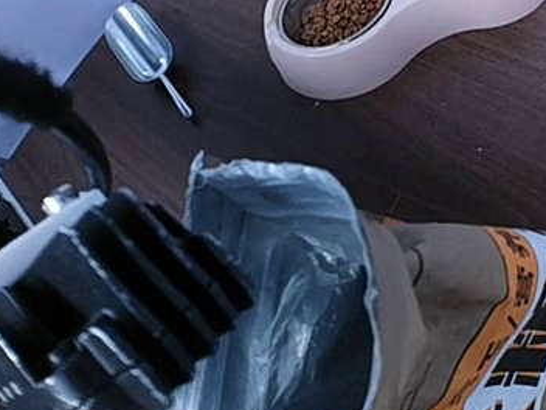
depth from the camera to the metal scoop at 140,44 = 0.56 m
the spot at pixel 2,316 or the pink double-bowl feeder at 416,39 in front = the spot at pixel 2,316
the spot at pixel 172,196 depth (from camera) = 0.52 m
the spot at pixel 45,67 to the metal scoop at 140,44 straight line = 0.23 m
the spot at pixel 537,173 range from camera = 0.38 m
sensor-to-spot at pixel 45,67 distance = 0.70 m
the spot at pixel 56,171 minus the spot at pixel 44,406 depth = 0.56 m
